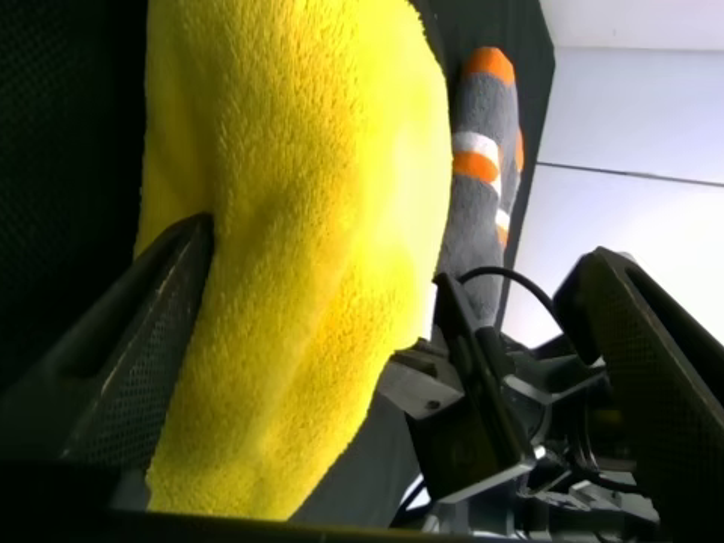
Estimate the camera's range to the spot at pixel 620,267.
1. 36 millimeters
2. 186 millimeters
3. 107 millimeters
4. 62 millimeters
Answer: 3
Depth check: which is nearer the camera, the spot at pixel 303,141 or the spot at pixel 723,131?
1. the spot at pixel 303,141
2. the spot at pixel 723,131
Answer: 1
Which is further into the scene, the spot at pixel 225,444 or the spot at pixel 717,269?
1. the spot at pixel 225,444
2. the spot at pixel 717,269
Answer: 2
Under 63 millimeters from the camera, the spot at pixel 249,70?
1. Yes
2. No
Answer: 2
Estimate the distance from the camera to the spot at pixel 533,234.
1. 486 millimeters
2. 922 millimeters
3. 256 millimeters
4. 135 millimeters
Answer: 2
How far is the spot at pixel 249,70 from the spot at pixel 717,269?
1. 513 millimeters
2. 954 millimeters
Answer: 2
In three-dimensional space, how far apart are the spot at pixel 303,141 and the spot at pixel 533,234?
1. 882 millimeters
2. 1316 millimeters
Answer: 1
